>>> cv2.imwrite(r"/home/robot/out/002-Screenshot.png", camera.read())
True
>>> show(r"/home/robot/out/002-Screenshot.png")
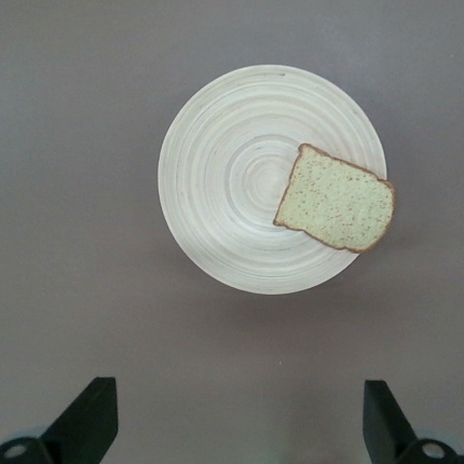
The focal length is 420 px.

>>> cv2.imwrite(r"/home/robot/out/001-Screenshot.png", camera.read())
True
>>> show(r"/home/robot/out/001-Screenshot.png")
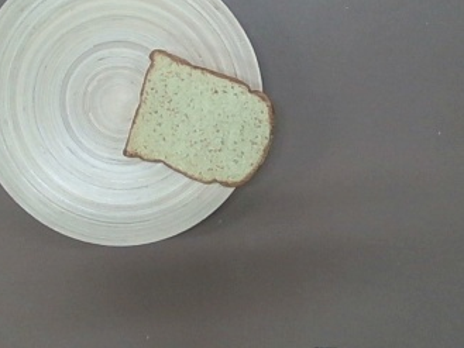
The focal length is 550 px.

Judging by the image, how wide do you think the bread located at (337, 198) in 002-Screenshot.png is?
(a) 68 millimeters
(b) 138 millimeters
(b)
